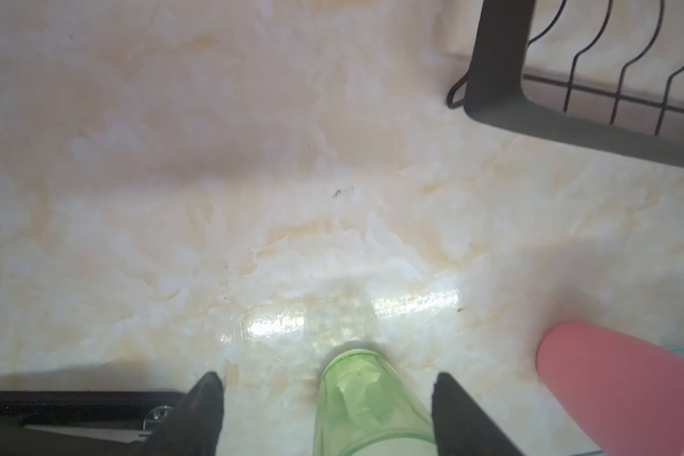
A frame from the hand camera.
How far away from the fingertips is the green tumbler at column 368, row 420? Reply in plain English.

My estimate: 8.5 centimeters.

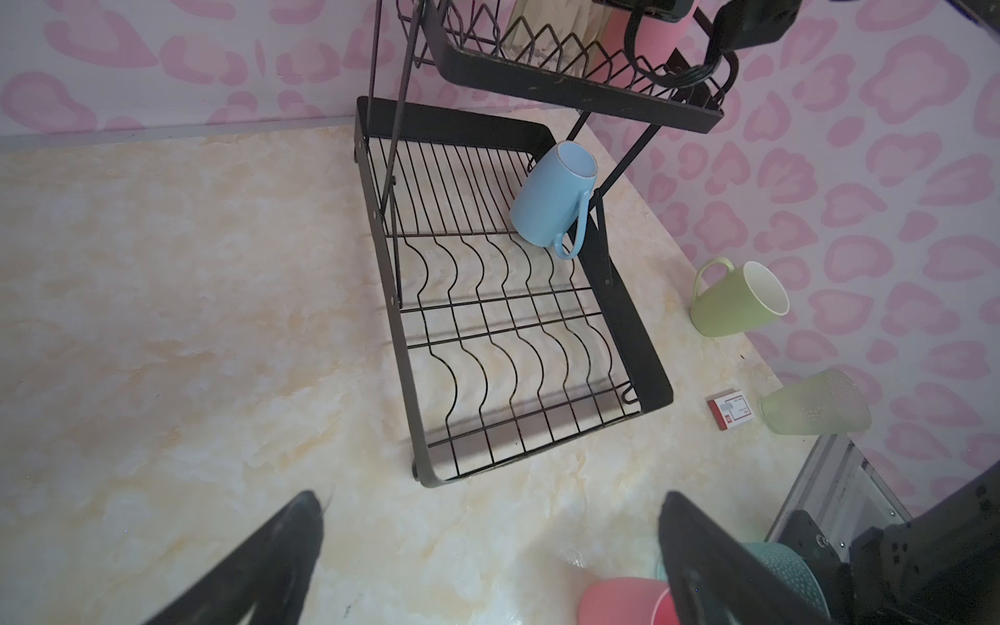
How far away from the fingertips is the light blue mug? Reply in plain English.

My estimate: 37.6 centimeters.

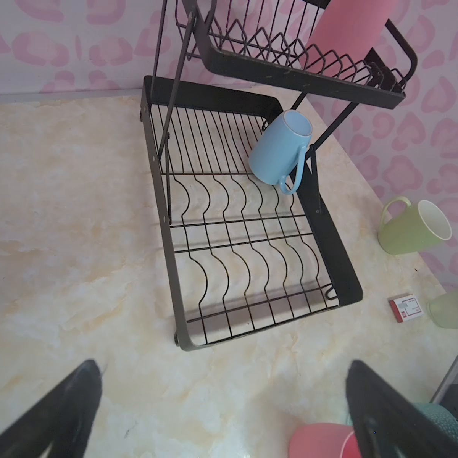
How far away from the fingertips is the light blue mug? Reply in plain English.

My estimate: 38.6 centimeters.

